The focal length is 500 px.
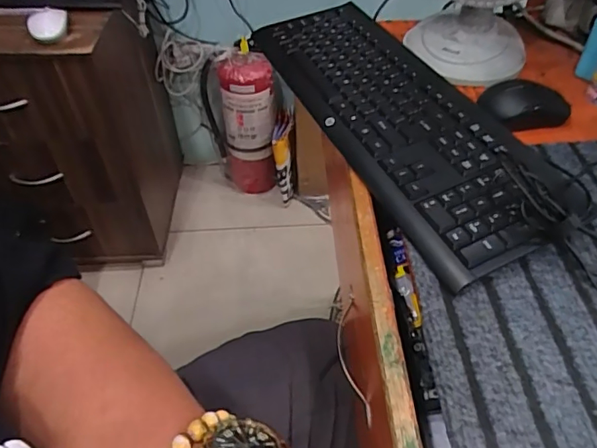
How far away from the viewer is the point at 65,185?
47.65 inches

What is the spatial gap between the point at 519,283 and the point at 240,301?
1.114m

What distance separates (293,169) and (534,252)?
116.9 centimetres

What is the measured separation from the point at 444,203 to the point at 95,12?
3.020 ft

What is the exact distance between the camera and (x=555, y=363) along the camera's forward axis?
33.3cm

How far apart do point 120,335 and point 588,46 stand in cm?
55.2

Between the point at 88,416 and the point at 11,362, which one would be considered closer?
the point at 88,416

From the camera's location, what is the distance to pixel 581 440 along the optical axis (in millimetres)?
301

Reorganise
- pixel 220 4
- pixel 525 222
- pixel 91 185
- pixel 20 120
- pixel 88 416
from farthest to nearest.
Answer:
pixel 220 4 > pixel 91 185 > pixel 20 120 > pixel 525 222 > pixel 88 416

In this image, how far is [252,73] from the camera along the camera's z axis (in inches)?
52.22

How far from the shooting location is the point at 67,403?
0.997 feet

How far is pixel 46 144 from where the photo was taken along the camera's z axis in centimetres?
112.6

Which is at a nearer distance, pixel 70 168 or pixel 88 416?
pixel 88 416

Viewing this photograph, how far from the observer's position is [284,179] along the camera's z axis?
1.461 metres

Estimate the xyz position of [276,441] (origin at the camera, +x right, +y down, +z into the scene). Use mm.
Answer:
(-10, 115, 281)

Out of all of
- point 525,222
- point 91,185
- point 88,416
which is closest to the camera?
point 88,416

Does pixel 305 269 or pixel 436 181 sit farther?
pixel 305 269

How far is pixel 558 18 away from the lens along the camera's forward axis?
0.613 meters

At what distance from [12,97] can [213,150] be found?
675mm

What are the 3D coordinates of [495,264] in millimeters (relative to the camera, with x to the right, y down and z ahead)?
(152, 30, 371)

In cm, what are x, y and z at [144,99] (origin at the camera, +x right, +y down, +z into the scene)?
(-43.4, -36.3, 145.8)

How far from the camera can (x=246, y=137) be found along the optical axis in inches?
57.10

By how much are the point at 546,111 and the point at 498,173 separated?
0.127 metres
